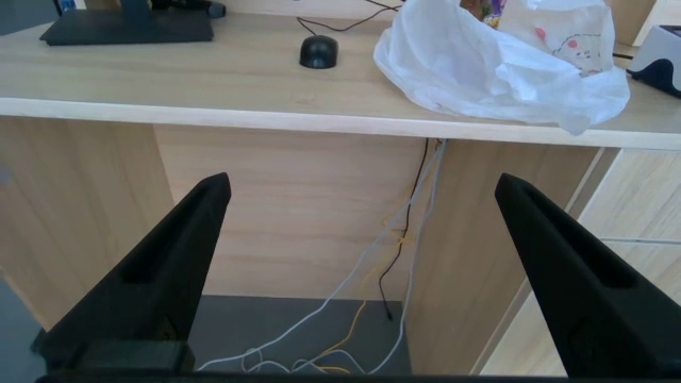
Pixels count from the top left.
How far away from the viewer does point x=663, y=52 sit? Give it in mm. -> 469 millimetres
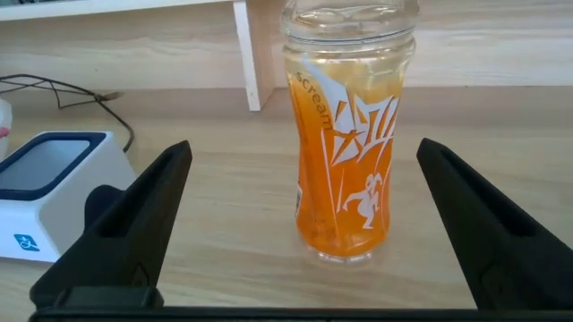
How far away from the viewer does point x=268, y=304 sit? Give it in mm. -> 203 millimetres
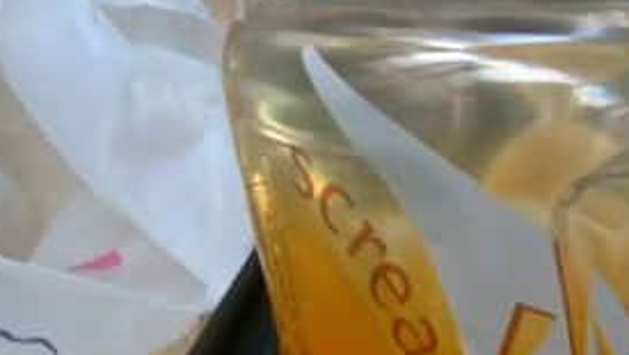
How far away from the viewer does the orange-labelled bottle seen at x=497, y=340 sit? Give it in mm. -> 69 millimetres
